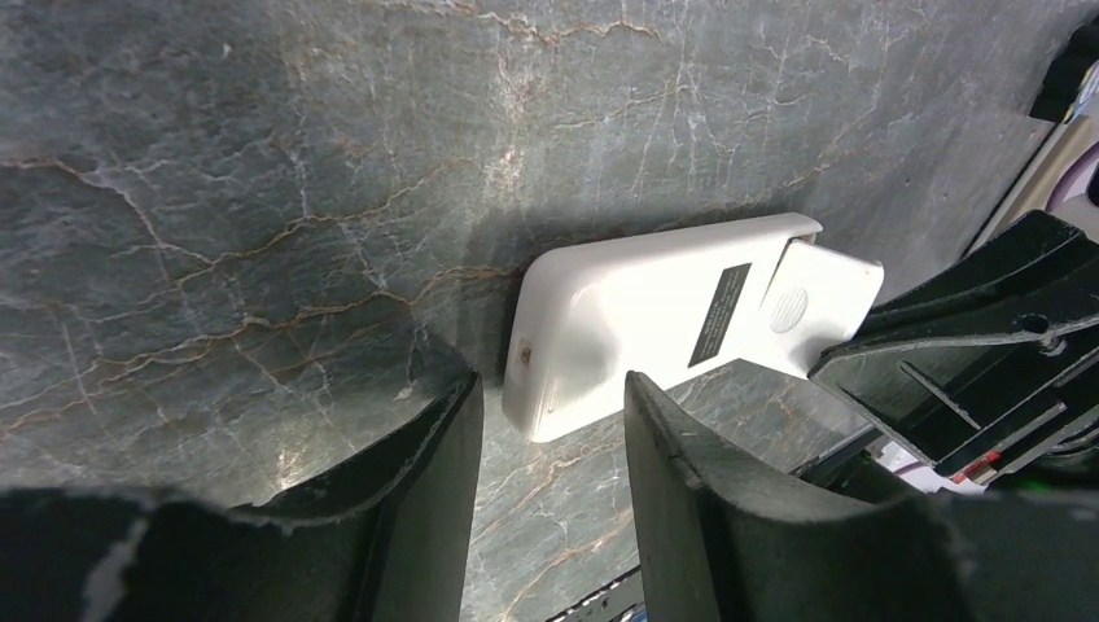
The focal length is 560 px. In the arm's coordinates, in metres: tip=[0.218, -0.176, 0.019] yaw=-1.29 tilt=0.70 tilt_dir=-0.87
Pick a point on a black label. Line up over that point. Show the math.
Black label: at (734, 277)
Going straight down, the gripper lands at: (551, 382)
Offset right in the image ~ 0.067 m
Offset up in the image ~ 0.010 m
Image right, in the arm's axes = (cos(yaw), sin(yaw)) = (cos(-1.29), sin(-1.29)) = (0.277, -0.961)
Image up, in the arm's axes = (-sin(yaw), cos(yaw)) = (0.961, 0.277)
Move = offset right * image right + offset up * image up = 0.067 * (0.277, -0.961) + 0.010 * (0.961, 0.277) = (0.028, -0.062) m
Target = tip + move = (0.218, -0.176) + (0.028, -0.062) = (0.246, -0.238) m
Distance to move = sqrt(0.028**2 + (-0.062)**2) = 0.068 m
Lined up to begin with (within 0.02 m)? 0.068 >= 0.02, so no
